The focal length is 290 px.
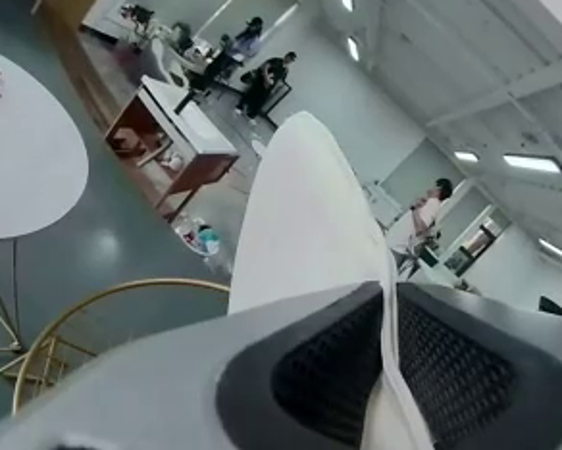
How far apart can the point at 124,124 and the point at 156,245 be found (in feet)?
2.63

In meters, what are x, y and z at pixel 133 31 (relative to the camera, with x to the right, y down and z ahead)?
(-2.088, -2.287, 3.292)

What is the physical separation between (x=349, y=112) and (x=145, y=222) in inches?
166.99

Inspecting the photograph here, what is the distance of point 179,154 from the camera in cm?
193.8

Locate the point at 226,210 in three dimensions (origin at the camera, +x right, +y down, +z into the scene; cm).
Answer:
(-51.9, -12.8, 290.8)

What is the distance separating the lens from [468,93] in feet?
9.72

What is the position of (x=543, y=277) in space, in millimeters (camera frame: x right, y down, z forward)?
(4819, 1390, 4227)

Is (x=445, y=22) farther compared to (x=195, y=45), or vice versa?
(x=195, y=45)

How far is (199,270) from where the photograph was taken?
166.0cm

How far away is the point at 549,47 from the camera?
1.16 meters

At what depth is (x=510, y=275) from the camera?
4474mm

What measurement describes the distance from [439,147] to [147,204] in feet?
15.19

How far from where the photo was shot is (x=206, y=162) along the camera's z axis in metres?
1.77

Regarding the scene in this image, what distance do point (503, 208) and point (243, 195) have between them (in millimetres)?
4304

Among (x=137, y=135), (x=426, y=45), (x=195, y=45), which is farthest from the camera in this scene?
(x=195, y=45)

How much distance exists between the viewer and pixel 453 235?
4703mm

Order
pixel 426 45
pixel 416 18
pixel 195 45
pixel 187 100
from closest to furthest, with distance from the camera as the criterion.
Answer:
pixel 187 100, pixel 416 18, pixel 426 45, pixel 195 45

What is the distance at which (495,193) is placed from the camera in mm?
4171

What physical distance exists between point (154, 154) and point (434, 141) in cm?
446.7

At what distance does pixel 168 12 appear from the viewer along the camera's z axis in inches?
140.02

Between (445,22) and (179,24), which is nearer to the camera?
(445,22)

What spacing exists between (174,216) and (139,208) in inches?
15.59

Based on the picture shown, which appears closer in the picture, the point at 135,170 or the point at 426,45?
the point at 135,170
